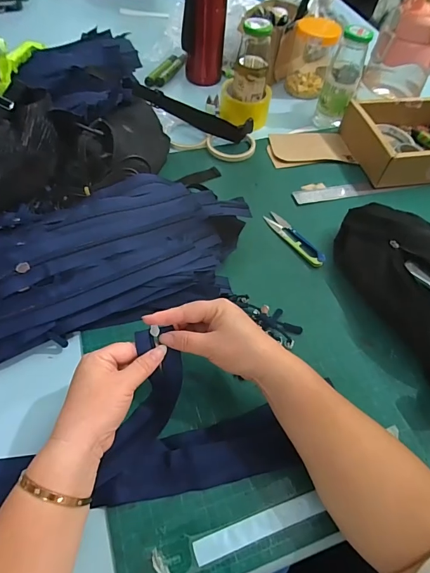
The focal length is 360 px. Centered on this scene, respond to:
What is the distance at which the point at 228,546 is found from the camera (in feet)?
1.09

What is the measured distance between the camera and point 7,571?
0.844ft

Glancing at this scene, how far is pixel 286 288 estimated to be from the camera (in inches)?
19.71

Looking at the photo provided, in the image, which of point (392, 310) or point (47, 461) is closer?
point (47, 461)

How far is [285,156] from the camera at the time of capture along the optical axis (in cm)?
65.7

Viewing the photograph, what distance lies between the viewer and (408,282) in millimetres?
436

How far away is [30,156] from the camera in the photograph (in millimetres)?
486

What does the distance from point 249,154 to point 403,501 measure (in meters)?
0.56

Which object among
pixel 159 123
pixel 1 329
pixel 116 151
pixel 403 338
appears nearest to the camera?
pixel 1 329

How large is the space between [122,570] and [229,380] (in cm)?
20.1

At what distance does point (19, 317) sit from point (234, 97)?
55.0 centimetres

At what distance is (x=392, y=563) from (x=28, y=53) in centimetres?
91.2

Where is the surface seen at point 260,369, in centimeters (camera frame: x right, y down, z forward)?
(4.3, 7.9, 34.2)

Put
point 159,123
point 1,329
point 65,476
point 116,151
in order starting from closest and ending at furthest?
point 65,476
point 1,329
point 116,151
point 159,123

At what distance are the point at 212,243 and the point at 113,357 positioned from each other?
22.8 cm

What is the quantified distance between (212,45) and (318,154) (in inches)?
12.75

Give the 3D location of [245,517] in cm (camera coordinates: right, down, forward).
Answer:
(2.9, 22.3, 34.9)

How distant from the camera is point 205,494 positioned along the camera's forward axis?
35.7cm

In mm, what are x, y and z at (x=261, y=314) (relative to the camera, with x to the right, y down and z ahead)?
(60, 36, 466)

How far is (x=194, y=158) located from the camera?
64.4 centimetres

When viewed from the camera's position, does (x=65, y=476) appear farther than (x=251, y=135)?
No

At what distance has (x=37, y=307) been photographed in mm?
406
